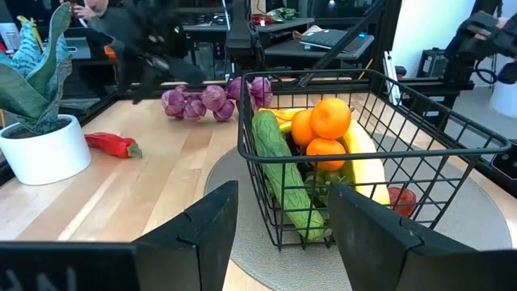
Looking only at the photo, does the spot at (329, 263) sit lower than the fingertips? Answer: yes
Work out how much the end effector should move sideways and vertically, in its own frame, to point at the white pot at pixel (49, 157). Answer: left by 31.2 centimeters; down by 8.3 centimeters
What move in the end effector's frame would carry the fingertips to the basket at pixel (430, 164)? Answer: right by 22.7 centimeters; down by 9.1 centimeters; forward by 23.9 centimeters
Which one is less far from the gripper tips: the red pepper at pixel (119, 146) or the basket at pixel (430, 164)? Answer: the basket
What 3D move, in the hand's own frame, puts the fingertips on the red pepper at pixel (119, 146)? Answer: left by 24.7 centimeters; down by 9.0 centimeters; forward by 31.0 centimeters
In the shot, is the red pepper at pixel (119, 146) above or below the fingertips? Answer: above
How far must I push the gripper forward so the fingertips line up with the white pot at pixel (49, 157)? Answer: approx. 24.4 centimeters
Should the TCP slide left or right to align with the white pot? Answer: left
